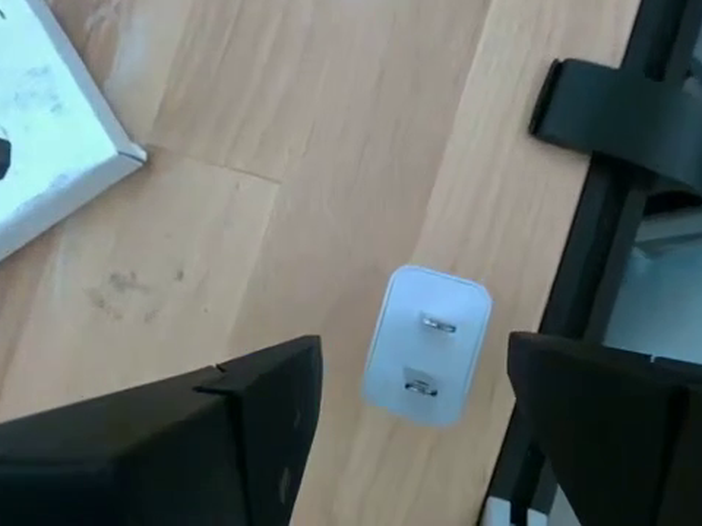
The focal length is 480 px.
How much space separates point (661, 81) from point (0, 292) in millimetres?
226

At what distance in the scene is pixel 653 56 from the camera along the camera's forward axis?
0.145 m

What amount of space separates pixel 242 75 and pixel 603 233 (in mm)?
126

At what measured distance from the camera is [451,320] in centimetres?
10.4

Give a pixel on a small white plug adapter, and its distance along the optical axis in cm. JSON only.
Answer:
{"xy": [426, 347], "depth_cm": 10.5}

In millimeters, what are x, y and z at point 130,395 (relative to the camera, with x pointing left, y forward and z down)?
(29, 63, 17)

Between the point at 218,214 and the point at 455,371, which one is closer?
the point at 455,371

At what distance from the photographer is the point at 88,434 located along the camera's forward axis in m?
0.047

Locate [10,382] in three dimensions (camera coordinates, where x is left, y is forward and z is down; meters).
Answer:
(0.113, 0.160, 0.040)

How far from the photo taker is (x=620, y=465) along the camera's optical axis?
0.064 m

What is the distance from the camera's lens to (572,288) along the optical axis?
0.145 meters

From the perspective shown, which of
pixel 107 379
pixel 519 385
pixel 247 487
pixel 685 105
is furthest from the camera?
pixel 107 379

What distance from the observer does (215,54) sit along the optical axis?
15.7 cm

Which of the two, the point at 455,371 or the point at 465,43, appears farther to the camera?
the point at 465,43

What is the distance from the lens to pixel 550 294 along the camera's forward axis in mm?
146

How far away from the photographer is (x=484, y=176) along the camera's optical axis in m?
0.148
